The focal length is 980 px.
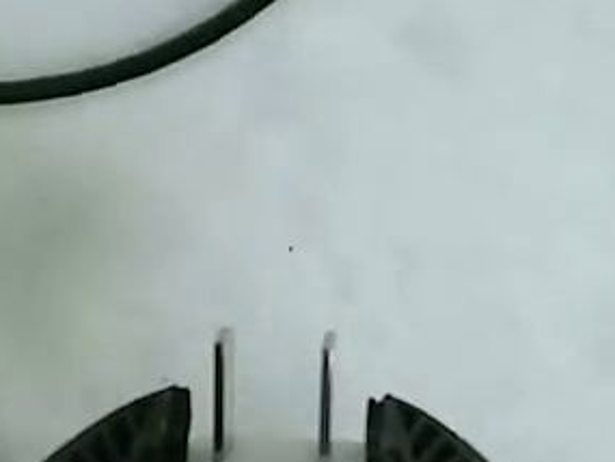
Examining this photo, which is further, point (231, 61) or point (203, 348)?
point (203, 348)

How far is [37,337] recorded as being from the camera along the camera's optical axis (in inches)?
7.43

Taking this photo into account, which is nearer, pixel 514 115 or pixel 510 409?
pixel 514 115

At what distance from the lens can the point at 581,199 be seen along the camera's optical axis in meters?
0.176

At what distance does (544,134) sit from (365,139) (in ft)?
0.100

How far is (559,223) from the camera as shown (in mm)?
179

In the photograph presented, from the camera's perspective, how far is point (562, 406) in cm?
20.1

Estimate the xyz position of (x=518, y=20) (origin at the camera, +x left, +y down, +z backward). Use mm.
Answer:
(-33, -33, -159)

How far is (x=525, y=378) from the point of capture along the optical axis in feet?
0.646

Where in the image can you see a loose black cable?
(31, 89)

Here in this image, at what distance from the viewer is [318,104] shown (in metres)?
0.165

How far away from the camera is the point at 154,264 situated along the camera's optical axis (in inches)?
7.10

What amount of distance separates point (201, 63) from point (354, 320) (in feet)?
0.192

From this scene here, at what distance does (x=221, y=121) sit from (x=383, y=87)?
2.8cm

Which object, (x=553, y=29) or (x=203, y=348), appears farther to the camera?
(x=203, y=348)

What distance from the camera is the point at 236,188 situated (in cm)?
17.3

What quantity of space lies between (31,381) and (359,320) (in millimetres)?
67

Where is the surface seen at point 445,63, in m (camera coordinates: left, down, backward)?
(-0.022, -0.027, -0.162)
